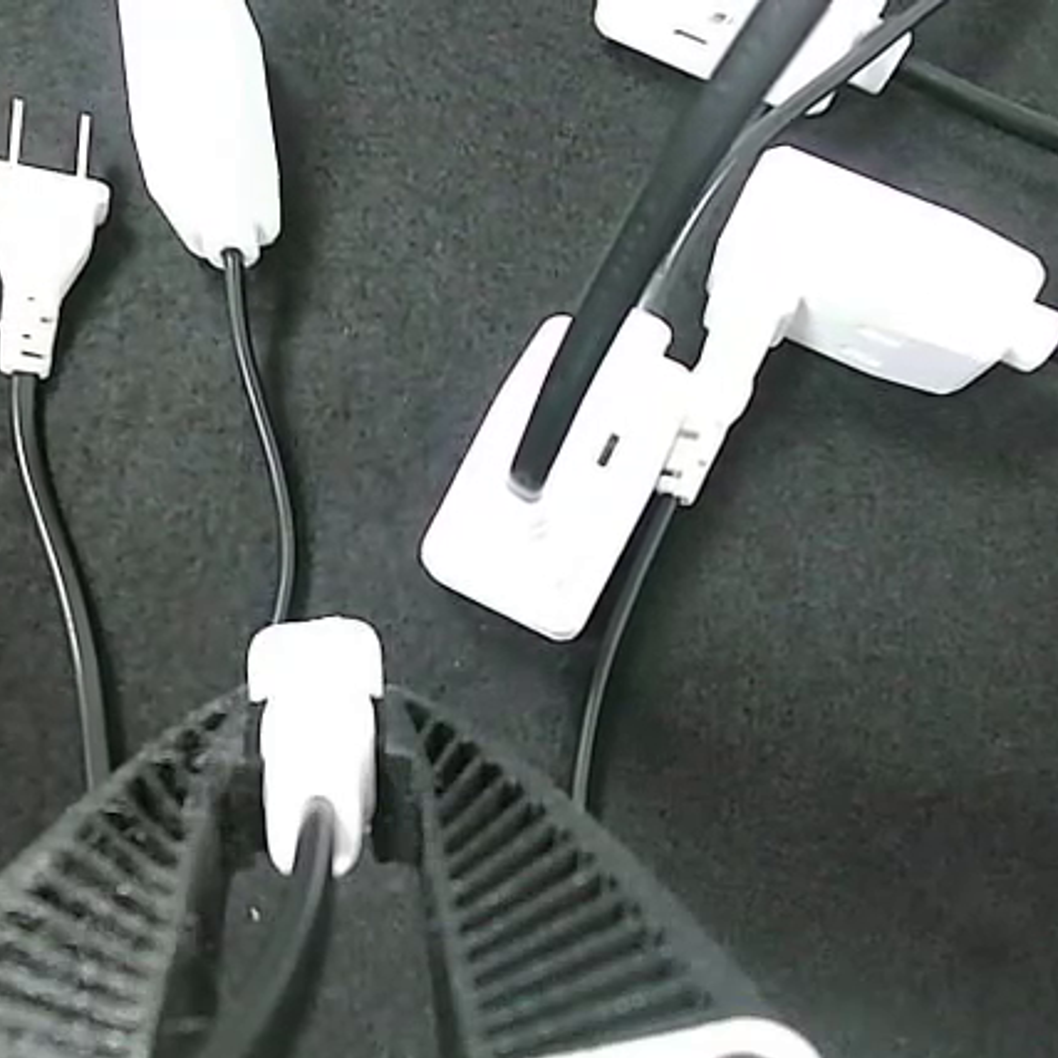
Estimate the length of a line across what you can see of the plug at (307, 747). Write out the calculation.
Actual size ≈ 1.2 cm
Edges: (261, 747), (372, 747)
Apparent size = 372 − 261 = 111 px
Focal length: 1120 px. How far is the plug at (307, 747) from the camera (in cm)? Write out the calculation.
Distance = focal length × actual size / apparent size = 1120 × 1.2 / 111 = 12.1 cm
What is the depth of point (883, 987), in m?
0.177
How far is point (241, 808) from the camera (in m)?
0.117
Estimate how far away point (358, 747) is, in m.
0.125
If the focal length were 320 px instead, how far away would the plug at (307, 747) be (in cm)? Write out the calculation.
Distance = focal length × actual size / apparent size = 320 × 1.2 / 111 = 3.5 cm
